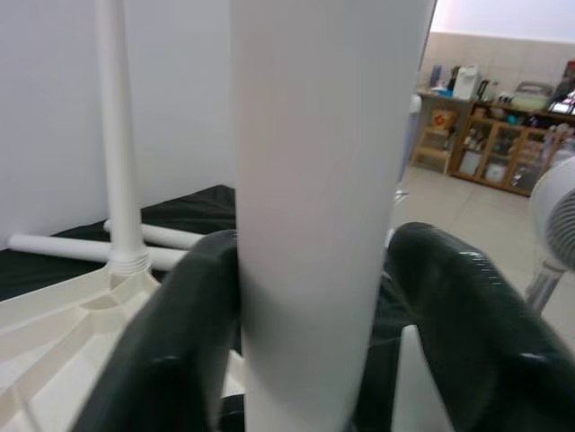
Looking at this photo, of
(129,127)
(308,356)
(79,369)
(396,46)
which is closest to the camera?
(396,46)

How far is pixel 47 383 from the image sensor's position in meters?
0.304

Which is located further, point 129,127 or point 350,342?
point 129,127

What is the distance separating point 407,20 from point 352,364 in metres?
0.071

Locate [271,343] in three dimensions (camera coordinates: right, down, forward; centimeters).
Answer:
(-0.5, 2.8, 8.2)

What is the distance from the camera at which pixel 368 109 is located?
6.2 centimetres

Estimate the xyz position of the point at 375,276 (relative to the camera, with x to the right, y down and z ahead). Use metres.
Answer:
(0.017, 0.013, 0.078)

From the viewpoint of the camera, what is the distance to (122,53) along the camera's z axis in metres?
0.388

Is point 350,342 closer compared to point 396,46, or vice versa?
point 396,46

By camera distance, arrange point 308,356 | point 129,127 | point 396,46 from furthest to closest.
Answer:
point 129,127
point 308,356
point 396,46

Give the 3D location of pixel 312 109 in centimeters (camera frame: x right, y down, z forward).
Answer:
(0.3, -1.8, 6.2)

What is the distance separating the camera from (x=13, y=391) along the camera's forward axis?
0.289m

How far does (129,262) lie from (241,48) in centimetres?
43.0

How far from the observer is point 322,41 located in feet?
0.191

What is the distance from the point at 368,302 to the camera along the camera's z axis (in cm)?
8.0

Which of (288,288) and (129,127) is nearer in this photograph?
(288,288)

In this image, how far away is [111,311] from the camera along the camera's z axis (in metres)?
0.377

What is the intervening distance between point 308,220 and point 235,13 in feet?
0.126

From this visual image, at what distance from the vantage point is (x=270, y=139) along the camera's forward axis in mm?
66

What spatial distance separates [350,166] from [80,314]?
408mm

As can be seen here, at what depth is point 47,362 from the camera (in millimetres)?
311

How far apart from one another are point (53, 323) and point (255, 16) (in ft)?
1.360

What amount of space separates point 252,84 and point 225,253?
0.120 feet
